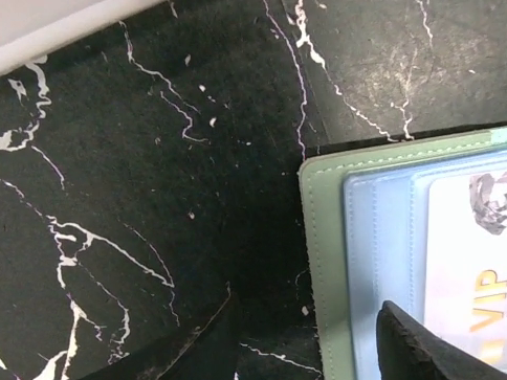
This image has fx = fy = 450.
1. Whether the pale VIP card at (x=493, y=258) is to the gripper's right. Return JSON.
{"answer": true}
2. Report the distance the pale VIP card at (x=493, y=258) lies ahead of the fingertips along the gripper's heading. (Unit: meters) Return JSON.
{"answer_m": 0.015}
